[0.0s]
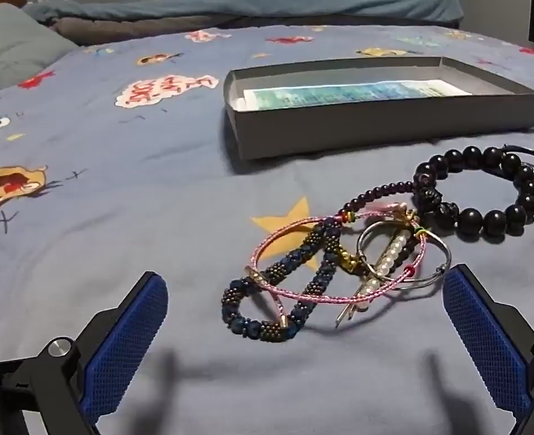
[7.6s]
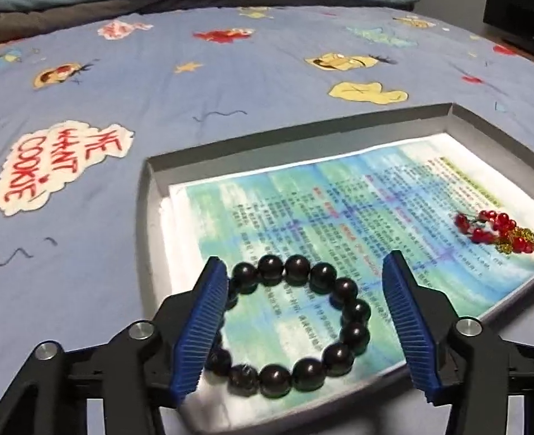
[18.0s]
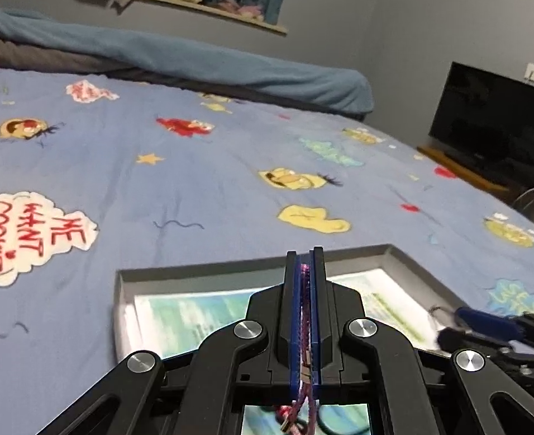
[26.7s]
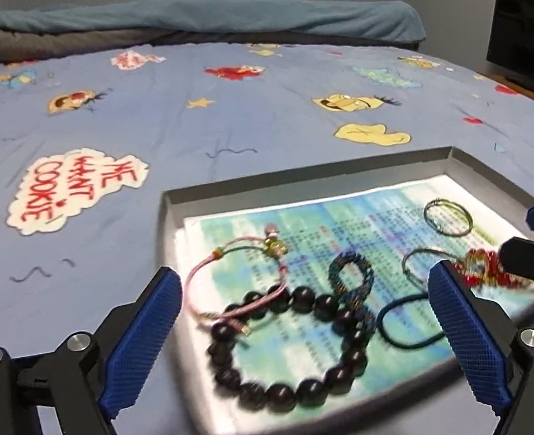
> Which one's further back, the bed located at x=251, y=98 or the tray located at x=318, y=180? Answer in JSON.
{"estimate": "bed"}
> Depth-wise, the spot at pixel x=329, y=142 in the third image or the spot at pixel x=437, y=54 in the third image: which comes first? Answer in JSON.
{"estimate": "spot at pixel x=329, y=142 in the third image"}
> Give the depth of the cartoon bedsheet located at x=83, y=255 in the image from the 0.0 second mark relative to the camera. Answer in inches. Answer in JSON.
{"estimate_in": 6.5}
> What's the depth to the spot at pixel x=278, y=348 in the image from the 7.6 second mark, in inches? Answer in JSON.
{"estimate_in": 6.3}
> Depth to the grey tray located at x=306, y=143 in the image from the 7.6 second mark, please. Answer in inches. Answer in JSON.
{"estimate_in": 10.6}
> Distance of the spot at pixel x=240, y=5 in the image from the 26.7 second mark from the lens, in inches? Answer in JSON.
{"estimate_in": 38.6}
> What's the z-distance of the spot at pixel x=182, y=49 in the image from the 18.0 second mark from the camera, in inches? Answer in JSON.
{"estimate_in": 39.8}
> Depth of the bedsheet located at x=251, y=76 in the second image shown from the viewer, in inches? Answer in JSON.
{"estimate_in": 17.3}
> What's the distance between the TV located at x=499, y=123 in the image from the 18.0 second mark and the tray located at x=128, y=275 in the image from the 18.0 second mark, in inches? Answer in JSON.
{"estimate_in": 64.2}
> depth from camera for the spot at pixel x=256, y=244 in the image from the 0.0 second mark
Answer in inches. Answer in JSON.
{"estimate_in": 7.0}
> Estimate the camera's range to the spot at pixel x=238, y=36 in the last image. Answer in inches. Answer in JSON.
{"estimate_in": 38.9}
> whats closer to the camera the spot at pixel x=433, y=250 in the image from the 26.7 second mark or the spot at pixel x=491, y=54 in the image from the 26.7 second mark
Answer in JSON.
{"estimate": "spot at pixel x=433, y=250 in the image from the 26.7 second mark"}
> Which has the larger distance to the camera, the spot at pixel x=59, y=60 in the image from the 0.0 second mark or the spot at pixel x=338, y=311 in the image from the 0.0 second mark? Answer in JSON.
{"estimate": "spot at pixel x=59, y=60 in the image from the 0.0 second mark"}
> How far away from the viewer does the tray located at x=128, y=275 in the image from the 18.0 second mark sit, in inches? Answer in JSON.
{"estimate_in": 10.0}
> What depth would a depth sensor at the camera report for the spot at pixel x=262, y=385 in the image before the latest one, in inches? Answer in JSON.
{"estimate_in": 2.8}
